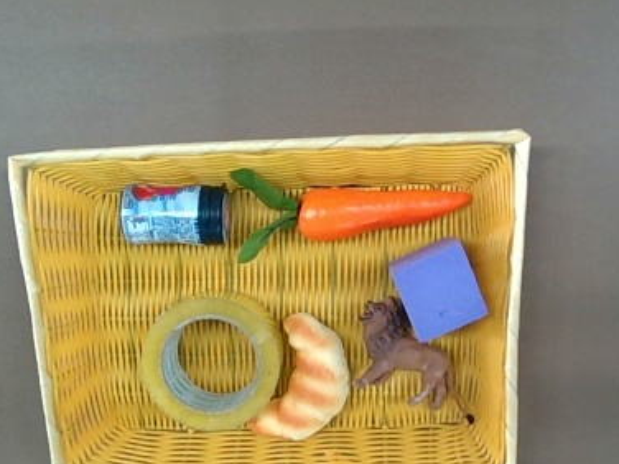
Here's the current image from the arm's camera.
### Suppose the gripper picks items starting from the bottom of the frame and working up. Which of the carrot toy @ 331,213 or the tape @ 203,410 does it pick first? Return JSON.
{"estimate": "the tape"}

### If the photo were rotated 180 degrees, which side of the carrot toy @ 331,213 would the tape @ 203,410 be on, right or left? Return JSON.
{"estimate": "right"}

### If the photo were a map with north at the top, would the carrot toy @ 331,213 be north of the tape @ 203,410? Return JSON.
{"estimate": "yes"}

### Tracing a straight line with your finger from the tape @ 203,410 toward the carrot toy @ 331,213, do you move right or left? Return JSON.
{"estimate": "right"}

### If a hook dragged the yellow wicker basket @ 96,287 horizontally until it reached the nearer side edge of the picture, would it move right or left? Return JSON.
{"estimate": "left"}

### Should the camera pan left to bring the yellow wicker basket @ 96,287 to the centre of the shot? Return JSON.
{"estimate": "yes"}

